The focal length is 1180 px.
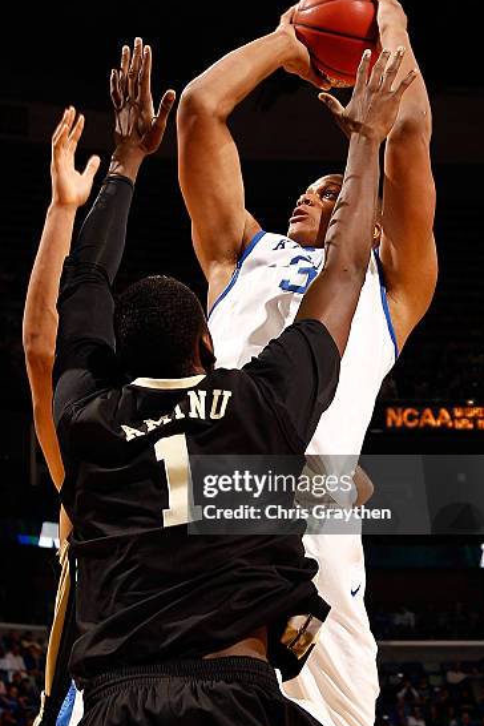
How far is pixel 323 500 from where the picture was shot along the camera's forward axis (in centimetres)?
312

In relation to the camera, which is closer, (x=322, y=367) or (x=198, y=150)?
(x=322, y=367)

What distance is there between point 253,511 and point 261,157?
18.2m

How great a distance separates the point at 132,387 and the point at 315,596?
0.50 m

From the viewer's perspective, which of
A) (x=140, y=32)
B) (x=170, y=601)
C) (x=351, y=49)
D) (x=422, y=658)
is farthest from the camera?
(x=140, y=32)

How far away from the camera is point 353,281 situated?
2234mm

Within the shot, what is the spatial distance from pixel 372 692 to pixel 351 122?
60.1 inches

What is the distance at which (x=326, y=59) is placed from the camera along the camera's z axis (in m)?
3.72

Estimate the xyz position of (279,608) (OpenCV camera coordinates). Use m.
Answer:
(0.06, 0.42, 2.00)

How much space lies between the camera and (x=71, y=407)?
7.01ft

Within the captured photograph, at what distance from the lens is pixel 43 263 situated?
341cm

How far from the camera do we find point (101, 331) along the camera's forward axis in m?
2.30

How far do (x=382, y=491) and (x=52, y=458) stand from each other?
11659 mm

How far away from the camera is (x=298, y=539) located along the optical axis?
2.11 m

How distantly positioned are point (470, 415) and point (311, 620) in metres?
14.1

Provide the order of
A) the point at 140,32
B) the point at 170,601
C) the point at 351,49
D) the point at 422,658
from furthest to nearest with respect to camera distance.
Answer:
1. the point at 140,32
2. the point at 422,658
3. the point at 351,49
4. the point at 170,601

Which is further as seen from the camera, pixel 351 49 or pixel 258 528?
pixel 351 49

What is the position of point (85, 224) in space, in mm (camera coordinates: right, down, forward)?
(-340, -303, 2564)

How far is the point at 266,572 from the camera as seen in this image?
79.2 inches

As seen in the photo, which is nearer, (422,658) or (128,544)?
(128,544)

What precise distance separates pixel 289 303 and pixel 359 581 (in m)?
0.80

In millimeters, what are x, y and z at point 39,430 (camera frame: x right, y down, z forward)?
(-639, 212, 3716)

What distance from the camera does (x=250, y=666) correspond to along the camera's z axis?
200 centimetres
